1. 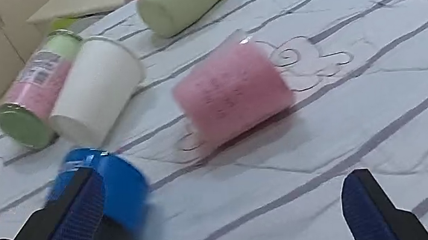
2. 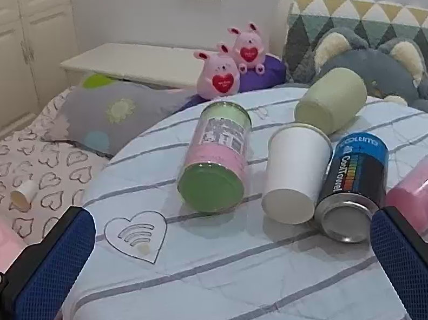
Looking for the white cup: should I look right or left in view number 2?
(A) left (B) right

B

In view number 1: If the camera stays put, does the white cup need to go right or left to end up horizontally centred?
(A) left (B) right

B

